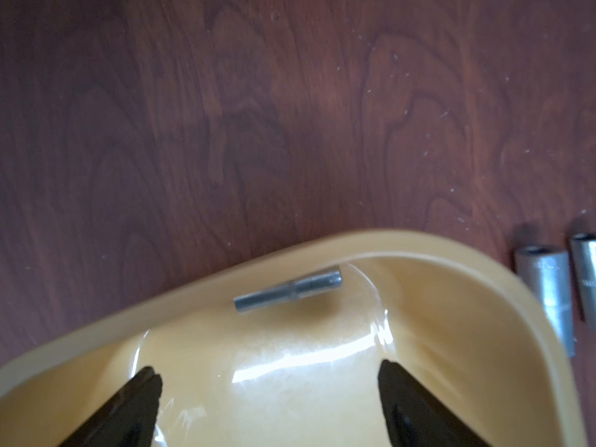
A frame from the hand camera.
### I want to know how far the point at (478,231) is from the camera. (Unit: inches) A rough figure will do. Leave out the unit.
5

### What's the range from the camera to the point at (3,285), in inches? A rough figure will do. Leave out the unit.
4

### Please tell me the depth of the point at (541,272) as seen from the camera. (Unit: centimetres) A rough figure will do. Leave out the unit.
13

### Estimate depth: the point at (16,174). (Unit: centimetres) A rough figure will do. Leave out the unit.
11

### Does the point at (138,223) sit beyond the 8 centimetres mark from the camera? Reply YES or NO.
YES

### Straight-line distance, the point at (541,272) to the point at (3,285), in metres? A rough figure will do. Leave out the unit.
0.26

